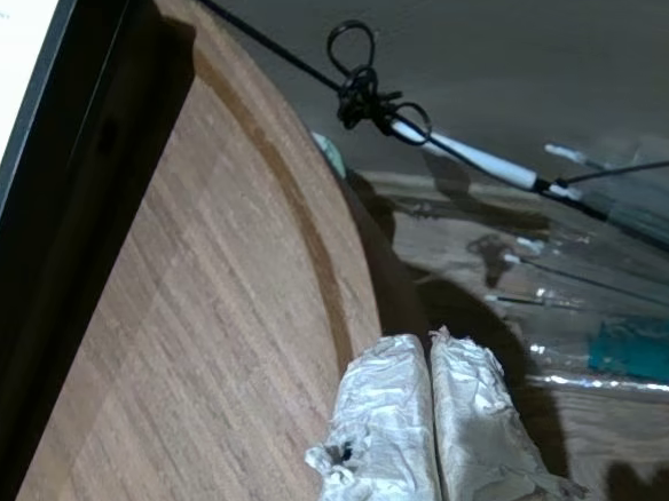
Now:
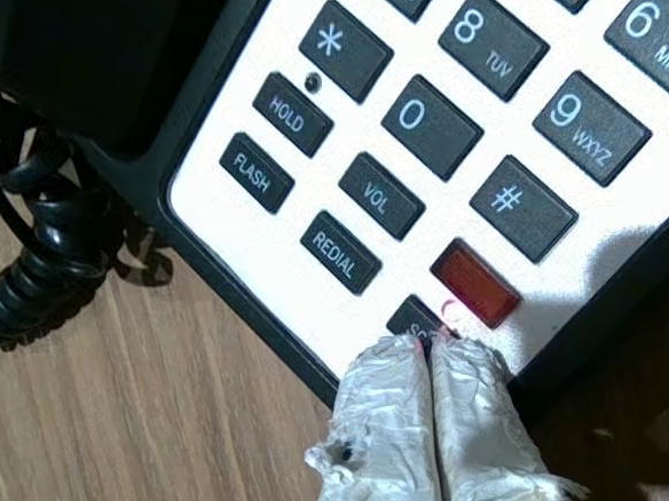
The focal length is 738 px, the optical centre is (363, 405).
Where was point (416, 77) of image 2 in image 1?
out of view
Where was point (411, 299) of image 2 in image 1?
out of view
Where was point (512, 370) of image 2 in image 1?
out of view
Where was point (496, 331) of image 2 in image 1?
out of view
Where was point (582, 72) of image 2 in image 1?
out of view
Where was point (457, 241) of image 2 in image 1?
out of view
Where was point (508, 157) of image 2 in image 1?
out of view
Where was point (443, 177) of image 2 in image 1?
out of view
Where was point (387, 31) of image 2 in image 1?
out of view
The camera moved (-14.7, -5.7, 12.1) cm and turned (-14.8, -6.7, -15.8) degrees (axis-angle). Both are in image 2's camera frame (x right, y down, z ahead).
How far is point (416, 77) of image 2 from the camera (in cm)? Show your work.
In image 1: out of view, so can't triangulate
Depth by eye ≈ 12.2 cm
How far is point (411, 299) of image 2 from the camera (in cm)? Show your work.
In image 1: out of view, so can't triangulate
Depth by eye ≈ 13.1 cm
